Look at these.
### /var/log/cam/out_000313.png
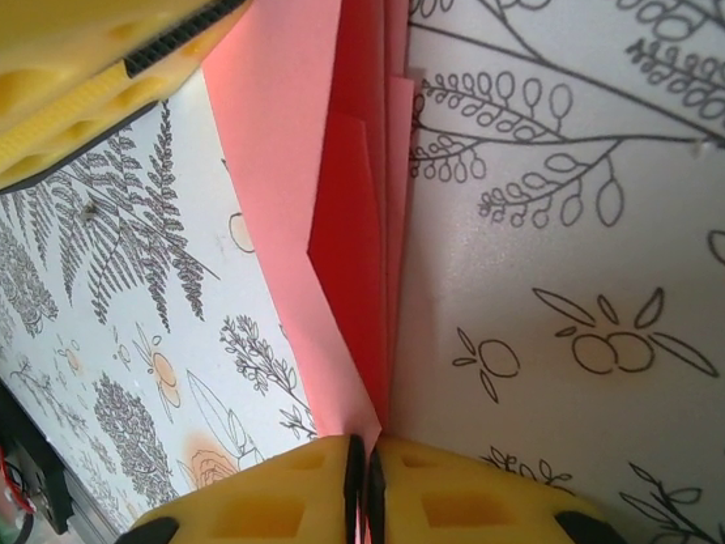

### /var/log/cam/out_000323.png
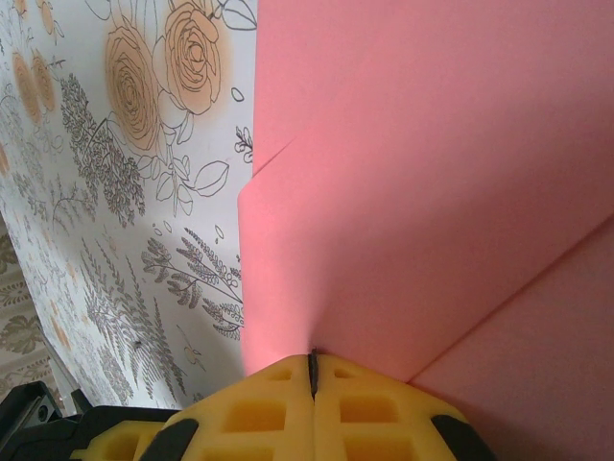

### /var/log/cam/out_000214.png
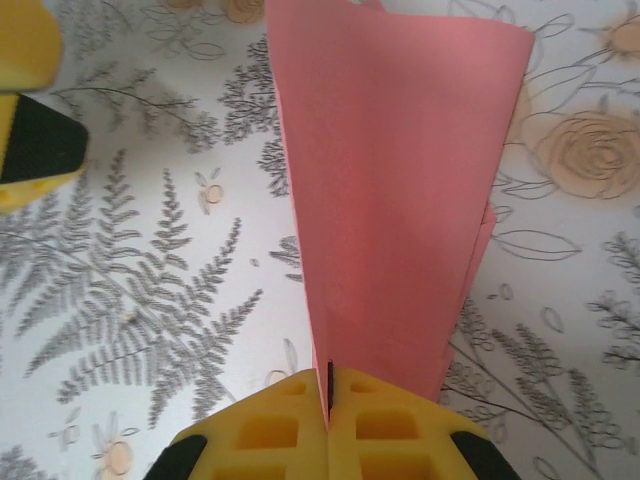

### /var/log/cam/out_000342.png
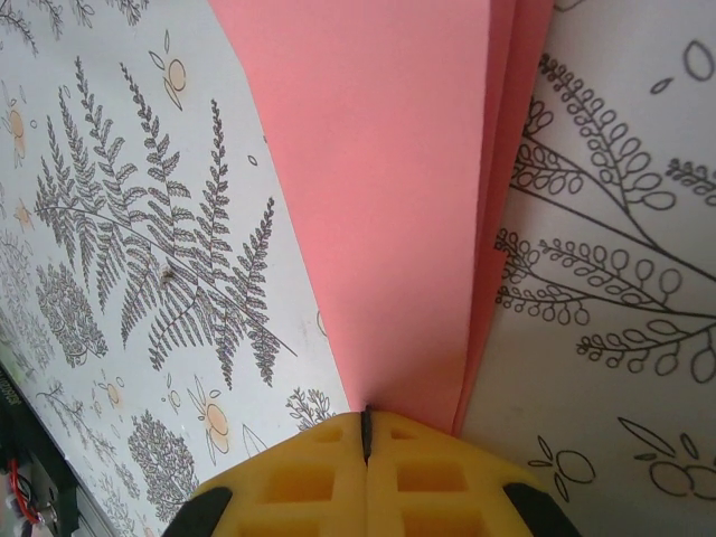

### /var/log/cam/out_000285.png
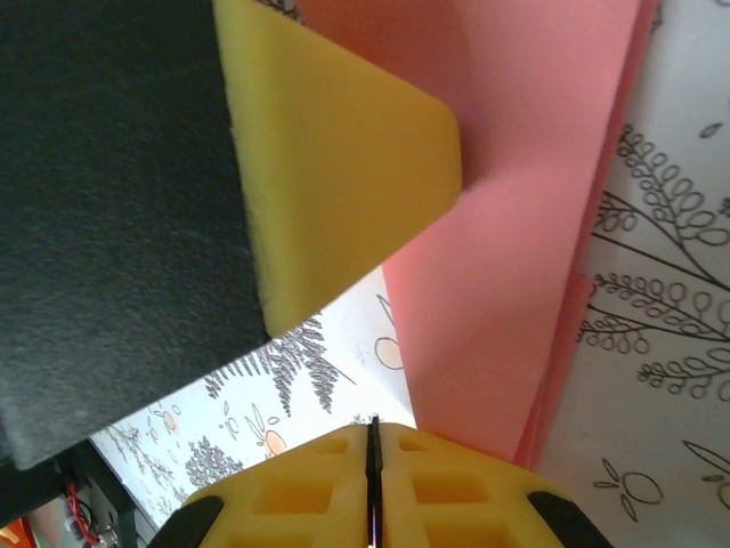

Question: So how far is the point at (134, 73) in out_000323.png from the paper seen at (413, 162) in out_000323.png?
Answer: Estimated: 10.0 cm.

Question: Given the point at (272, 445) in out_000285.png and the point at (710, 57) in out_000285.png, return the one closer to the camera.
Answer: It's the point at (710, 57) in out_000285.png.

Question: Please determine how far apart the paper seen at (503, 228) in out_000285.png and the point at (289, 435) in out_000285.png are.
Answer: It's about 9.9 cm.

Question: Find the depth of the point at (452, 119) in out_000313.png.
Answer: Maybe 6.1 cm.

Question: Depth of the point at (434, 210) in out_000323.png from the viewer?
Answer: 6.0 cm, roughly.

